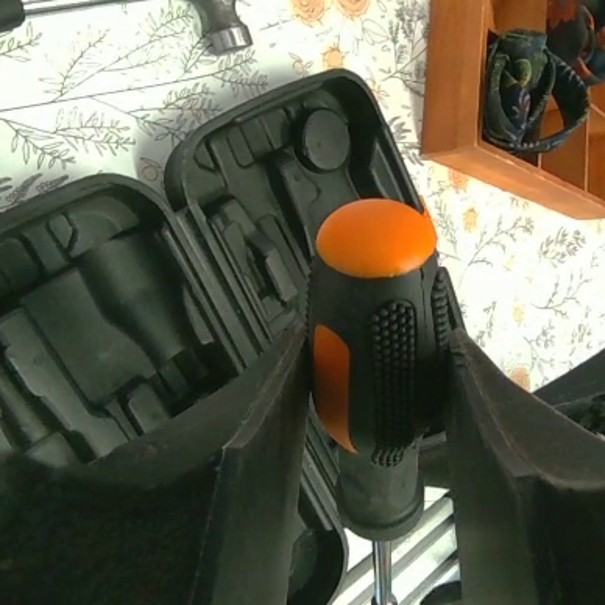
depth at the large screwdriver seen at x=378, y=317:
4 inches
